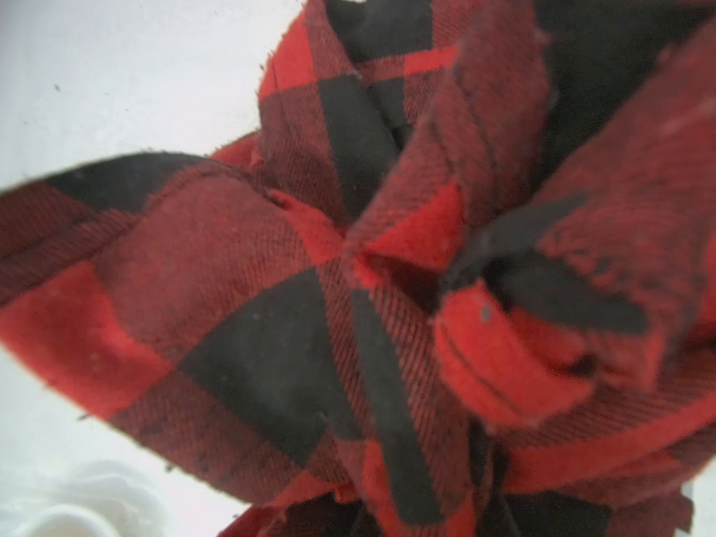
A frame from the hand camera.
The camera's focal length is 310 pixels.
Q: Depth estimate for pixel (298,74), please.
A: approx. 3.1 in
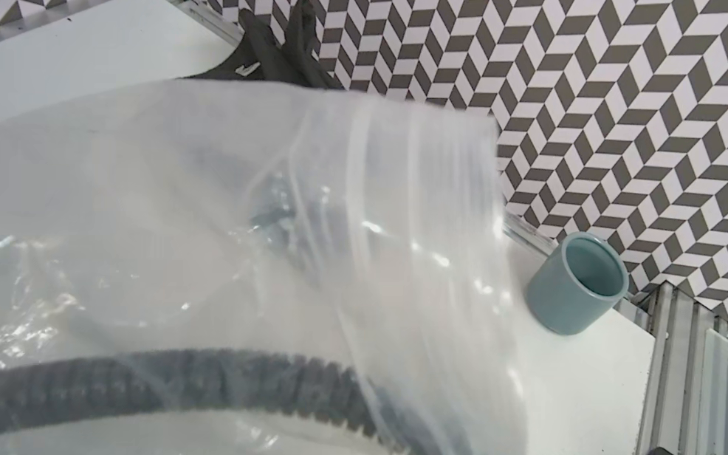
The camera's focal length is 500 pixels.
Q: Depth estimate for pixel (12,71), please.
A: approx. 18.8 in
